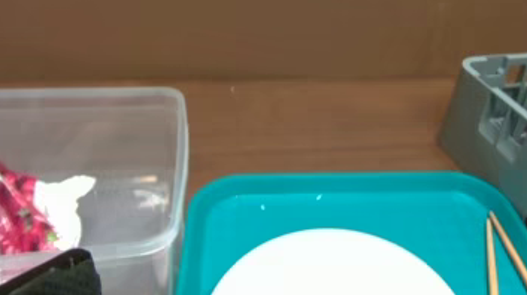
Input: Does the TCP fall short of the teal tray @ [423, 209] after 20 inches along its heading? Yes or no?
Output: no
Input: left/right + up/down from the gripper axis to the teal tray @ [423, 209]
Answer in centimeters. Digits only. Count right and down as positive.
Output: (8.7, 22.4)
